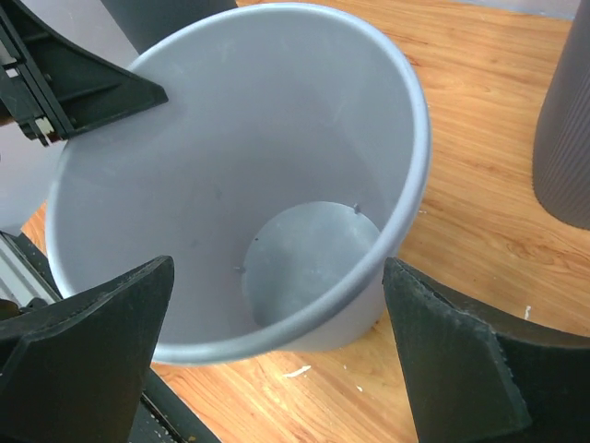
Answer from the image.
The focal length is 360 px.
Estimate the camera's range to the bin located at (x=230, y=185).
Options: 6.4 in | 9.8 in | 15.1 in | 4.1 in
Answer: 15.1 in
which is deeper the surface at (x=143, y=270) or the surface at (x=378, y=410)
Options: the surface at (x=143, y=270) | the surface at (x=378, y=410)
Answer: the surface at (x=378, y=410)
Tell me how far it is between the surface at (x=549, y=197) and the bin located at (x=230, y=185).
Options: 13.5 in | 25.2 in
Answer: 13.5 in
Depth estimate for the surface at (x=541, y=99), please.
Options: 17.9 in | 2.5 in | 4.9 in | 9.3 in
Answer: 17.9 in
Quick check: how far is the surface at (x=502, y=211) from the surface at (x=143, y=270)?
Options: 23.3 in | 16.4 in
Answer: 16.4 in
